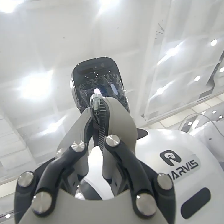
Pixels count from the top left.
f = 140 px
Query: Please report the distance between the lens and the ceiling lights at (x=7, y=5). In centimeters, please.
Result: 264.4 cm
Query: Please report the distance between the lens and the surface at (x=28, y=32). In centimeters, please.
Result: 308.2 cm
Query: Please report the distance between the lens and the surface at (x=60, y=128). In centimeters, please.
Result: 485.4 cm
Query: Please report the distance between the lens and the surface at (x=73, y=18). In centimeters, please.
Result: 325.9 cm
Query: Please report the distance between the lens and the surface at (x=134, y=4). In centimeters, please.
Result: 349.2 cm
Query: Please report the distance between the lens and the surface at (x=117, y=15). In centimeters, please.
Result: 352.5 cm
